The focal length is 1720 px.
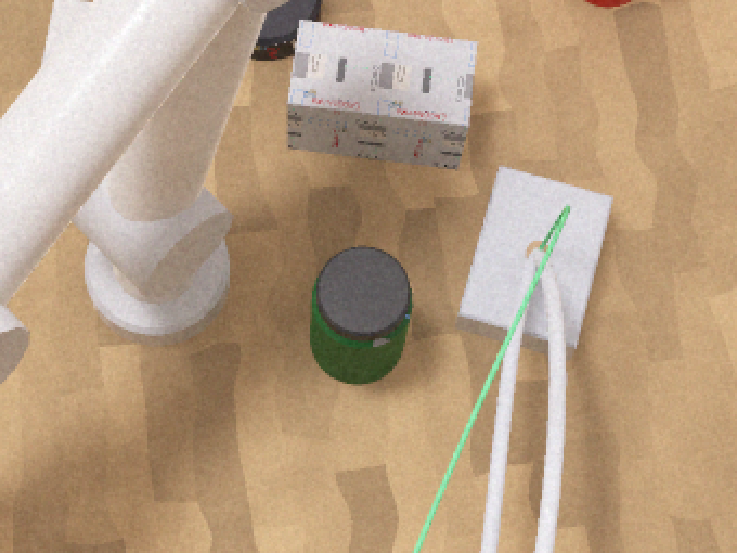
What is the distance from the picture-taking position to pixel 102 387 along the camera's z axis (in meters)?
1.21

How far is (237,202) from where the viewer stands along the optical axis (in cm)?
126.3

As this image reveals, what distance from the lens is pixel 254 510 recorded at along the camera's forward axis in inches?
46.91

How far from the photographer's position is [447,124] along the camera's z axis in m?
1.20

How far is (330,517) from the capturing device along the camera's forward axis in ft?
3.91
